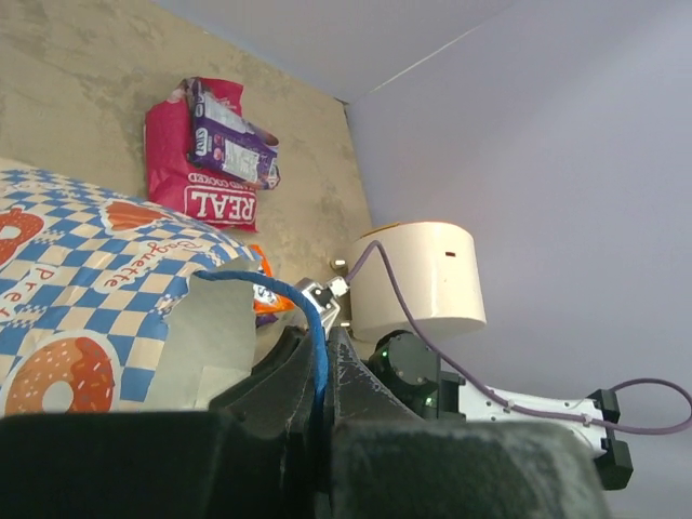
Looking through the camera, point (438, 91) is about 0.98 meters away.
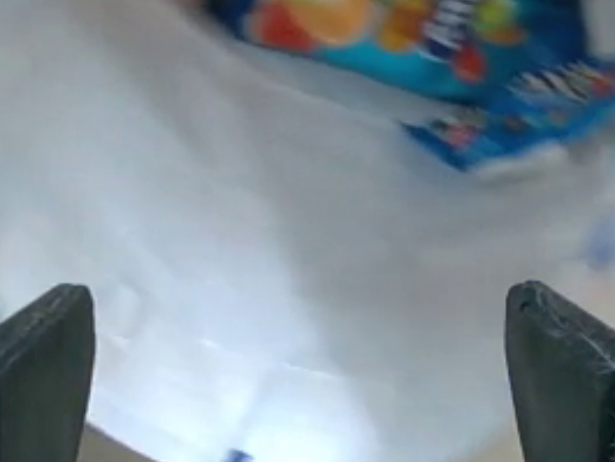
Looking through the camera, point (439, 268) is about 0.40 meters away.
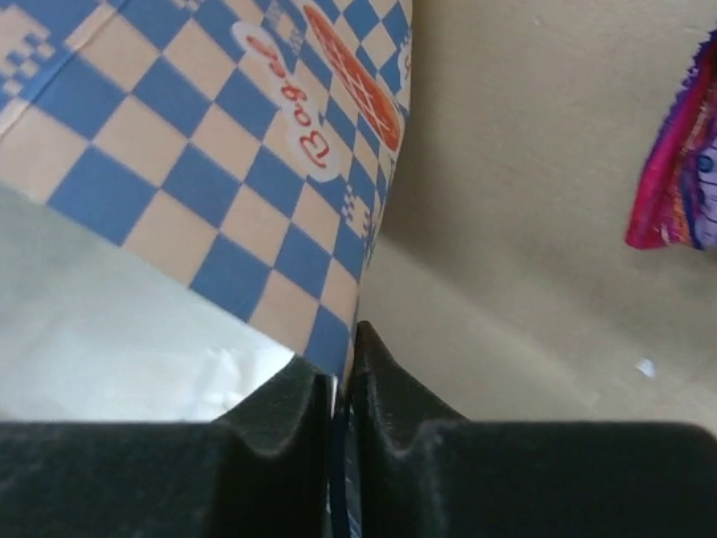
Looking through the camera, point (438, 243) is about 0.23 meters away.
